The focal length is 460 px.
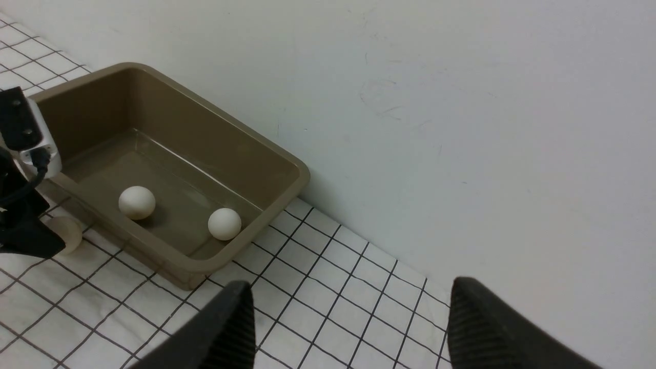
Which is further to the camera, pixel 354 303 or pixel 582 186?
pixel 354 303

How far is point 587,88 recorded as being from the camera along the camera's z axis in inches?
17.83

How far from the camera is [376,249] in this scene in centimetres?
67.5

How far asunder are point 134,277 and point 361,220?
1.000ft

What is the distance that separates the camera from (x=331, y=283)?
0.604m

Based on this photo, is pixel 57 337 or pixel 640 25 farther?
pixel 57 337

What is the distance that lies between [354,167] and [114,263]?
1.023ft

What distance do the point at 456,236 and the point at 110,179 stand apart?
0.456 m

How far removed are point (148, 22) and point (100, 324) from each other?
412 millimetres

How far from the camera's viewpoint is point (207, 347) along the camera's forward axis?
83 mm

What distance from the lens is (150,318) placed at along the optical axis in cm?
49.1

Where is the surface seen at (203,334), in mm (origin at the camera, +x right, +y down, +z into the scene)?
(-25, 27, 88)

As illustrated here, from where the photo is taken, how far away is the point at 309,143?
63.6 cm

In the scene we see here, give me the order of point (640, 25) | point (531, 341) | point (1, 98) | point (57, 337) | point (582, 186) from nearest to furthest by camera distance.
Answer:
point (531, 341), point (1, 98), point (640, 25), point (57, 337), point (582, 186)

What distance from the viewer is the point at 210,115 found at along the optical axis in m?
0.625

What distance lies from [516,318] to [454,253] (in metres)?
0.548

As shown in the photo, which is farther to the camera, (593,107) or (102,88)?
(102,88)

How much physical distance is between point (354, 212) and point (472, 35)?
0.293 metres

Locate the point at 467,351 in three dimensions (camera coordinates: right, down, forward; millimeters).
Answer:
(29, 35, 105)

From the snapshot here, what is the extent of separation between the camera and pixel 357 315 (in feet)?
1.905

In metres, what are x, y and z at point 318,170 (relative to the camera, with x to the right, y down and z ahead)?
(-0.028, -0.032, 0.656)

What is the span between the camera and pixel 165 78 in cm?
63.7

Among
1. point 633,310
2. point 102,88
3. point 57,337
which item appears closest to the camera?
point 57,337
